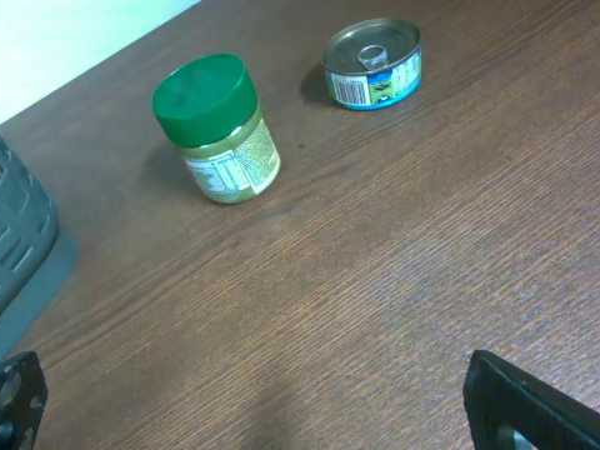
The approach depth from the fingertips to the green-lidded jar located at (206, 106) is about 18 cm.
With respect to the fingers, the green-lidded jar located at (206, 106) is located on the left.
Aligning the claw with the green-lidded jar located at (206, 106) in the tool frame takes 3 cm left and 3 cm up.
